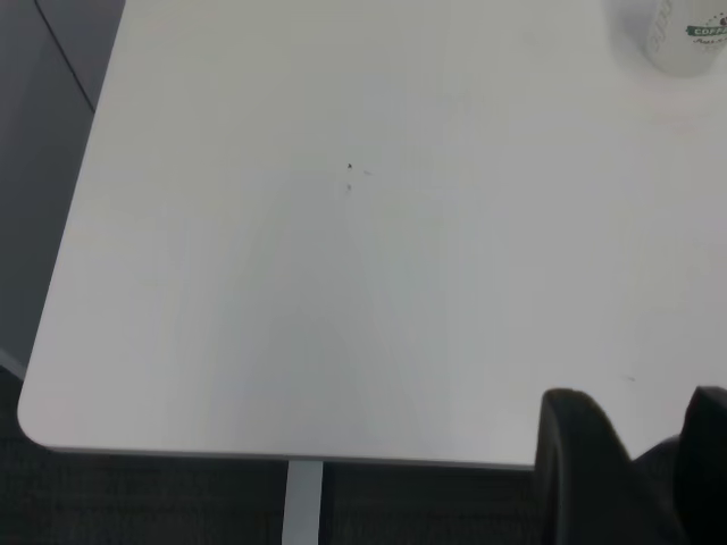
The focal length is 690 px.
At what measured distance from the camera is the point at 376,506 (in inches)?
45.19

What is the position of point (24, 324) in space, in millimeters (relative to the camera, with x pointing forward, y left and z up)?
(916, 452, -57)

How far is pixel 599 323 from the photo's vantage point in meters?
0.496

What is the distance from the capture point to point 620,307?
1.644ft

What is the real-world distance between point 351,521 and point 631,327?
2.522 ft

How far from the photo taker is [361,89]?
591 mm

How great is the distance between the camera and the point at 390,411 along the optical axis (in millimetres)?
469

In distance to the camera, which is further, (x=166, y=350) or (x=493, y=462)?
(x=166, y=350)

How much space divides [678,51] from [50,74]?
77.3cm

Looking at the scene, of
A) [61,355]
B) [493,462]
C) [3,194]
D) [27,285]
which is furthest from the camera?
[27,285]

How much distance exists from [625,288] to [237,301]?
281 millimetres

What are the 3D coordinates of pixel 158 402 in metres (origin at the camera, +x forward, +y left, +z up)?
(0.475, 0.144, -0.083)

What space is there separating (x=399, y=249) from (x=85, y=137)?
27.80 inches

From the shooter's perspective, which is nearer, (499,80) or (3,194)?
(499,80)

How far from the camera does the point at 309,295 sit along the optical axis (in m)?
0.508

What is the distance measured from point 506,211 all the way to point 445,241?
0.054m

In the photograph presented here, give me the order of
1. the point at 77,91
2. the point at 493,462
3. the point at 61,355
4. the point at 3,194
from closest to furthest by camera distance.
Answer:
the point at 493,462
the point at 61,355
the point at 3,194
the point at 77,91

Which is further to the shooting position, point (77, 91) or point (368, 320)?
point (77, 91)

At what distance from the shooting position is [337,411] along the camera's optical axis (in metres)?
0.470

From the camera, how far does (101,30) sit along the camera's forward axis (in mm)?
1041

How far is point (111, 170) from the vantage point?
1.828 ft

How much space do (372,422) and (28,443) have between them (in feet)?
3.147

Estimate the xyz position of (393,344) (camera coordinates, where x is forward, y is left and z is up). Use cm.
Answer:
(49.0, -1.6, -4.5)
